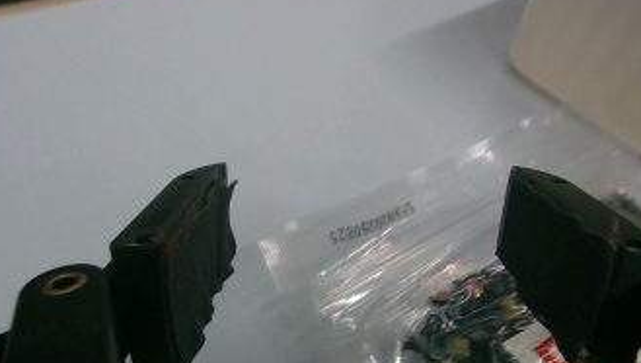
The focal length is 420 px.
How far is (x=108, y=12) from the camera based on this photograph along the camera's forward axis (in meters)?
0.24

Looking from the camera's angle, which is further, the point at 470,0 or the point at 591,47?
the point at 470,0

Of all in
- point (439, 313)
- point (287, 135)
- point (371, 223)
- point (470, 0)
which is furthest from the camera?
point (470, 0)

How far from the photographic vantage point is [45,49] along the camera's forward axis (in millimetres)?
218

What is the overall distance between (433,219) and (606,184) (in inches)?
3.97

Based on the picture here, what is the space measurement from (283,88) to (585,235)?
0.17m

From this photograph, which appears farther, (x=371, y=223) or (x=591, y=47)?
(x=591, y=47)

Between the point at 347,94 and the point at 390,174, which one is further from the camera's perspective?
the point at 347,94

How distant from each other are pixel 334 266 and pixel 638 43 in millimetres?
181

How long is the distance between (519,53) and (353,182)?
0.14 meters

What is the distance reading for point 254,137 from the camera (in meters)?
0.20

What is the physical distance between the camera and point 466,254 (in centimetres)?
17.2

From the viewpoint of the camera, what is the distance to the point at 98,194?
0.17 meters

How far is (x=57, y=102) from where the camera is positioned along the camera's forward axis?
0.641 feet

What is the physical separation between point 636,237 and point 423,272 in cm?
10.0

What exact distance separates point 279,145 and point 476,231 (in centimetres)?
9.5

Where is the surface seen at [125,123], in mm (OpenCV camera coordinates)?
(-88, -26, 193)

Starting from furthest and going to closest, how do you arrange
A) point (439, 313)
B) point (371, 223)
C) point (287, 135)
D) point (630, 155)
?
point (630, 155), point (287, 135), point (371, 223), point (439, 313)

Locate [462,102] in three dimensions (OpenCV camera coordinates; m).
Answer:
(0.080, -0.044, 0.237)

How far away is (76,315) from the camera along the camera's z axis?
5.9cm

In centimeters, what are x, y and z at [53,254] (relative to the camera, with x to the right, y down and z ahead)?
(-9.4, 2.6, 14.9)

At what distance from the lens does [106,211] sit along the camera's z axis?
0.535 feet

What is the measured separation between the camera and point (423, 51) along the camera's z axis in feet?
0.86
